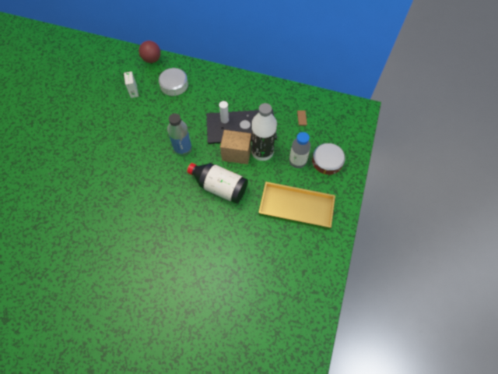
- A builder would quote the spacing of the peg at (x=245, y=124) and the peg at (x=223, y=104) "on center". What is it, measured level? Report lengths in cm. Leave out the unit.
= 6
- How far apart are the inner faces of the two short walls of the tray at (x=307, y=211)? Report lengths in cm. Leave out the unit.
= 18
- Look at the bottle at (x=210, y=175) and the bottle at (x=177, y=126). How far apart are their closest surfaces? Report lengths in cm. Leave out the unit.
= 5
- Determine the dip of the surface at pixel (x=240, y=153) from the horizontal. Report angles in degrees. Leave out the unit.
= 89
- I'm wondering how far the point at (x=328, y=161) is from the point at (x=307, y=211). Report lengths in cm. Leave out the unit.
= 15
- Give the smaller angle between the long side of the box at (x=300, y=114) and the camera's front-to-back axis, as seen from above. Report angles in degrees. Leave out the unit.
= 2
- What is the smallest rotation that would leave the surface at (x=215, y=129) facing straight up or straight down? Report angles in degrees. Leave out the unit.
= 0
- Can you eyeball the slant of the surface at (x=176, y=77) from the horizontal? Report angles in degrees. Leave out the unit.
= 0
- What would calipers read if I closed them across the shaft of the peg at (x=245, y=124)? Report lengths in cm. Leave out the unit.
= 3
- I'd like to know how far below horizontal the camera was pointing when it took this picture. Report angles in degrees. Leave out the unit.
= 63
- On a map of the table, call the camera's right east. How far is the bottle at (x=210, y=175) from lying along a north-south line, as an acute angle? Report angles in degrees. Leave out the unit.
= 64
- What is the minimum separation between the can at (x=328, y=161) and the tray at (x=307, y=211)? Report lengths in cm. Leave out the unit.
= 7
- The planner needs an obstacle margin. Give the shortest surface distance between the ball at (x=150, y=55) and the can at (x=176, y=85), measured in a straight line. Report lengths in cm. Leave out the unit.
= 6
